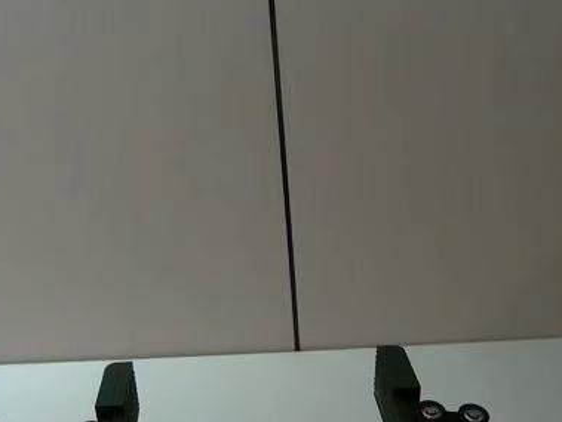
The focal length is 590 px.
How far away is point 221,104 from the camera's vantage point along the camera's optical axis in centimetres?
42.6

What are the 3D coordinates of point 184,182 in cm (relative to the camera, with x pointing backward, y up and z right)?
(-45.1, 2.2, -7.5)

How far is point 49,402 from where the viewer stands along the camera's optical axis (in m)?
0.473

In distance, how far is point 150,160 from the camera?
44.4cm

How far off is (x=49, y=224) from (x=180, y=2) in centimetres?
20.8

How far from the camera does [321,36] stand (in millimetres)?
405

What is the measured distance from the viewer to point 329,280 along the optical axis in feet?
1.598

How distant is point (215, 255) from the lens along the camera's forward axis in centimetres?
47.8

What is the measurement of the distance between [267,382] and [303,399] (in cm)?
3.4

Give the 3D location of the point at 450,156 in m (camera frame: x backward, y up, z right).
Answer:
(-0.440, 0.041, 0.124)

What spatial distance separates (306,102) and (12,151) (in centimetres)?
23.0

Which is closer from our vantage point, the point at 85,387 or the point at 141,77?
the point at 141,77

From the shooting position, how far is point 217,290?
1.613ft

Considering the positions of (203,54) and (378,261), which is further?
(378,261)

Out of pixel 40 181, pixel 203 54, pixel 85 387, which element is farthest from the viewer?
pixel 85 387

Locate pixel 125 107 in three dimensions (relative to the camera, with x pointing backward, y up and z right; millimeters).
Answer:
(-427, 77, -116)

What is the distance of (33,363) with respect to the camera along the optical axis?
20.39 inches

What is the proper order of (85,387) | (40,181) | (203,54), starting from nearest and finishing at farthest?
1. (203,54)
2. (40,181)
3. (85,387)

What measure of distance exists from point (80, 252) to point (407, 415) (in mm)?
380

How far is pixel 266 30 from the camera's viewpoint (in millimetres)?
404

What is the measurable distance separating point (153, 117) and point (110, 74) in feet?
0.143

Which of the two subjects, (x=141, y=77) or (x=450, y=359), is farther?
(x=450, y=359)
